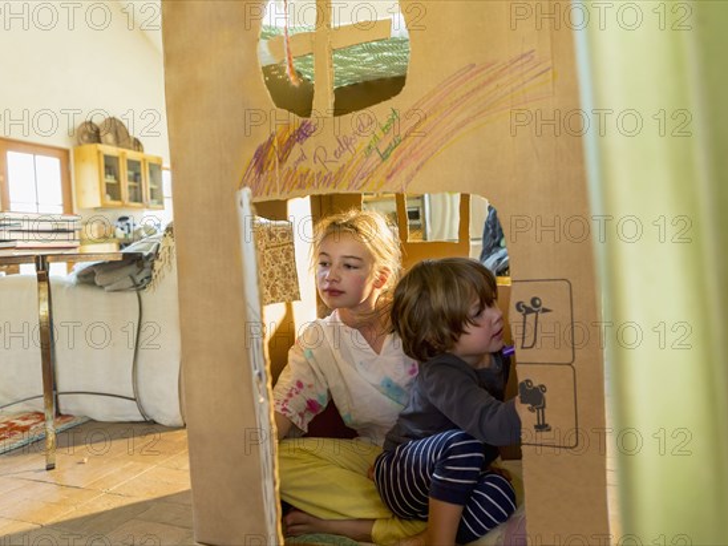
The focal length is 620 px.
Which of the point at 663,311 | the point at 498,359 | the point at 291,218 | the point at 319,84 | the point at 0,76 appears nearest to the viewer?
the point at 663,311

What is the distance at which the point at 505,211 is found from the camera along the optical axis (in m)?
0.65

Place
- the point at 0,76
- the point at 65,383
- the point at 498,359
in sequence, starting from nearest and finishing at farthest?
1. the point at 498,359
2. the point at 65,383
3. the point at 0,76

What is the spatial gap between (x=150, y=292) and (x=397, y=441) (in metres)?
1.21

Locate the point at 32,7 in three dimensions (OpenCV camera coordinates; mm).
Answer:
(-2678, -2147, 5097)

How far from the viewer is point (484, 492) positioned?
40.1 inches

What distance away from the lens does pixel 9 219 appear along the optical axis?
190cm

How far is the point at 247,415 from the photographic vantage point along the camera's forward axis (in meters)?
0.79

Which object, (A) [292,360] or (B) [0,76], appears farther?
(B) [0,76]

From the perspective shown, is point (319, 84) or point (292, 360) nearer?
point (319, 84)

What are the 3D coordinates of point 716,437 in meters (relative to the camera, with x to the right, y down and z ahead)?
(0.34, 0.16, 0.59)

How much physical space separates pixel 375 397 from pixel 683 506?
28.8 inches

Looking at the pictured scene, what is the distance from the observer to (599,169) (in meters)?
0.63

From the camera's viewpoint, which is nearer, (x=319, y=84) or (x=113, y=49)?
(x=319, y=84)

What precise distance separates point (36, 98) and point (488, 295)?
5.08 metres

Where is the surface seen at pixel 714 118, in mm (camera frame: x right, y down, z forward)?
(331, -146, 585)

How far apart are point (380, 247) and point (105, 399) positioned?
129cm

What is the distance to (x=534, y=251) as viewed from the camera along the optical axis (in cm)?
64

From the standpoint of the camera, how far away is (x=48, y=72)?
5.13m

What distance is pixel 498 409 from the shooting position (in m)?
0.93

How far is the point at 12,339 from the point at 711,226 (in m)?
2.37

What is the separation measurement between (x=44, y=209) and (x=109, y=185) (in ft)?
1.99

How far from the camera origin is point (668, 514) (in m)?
0.61
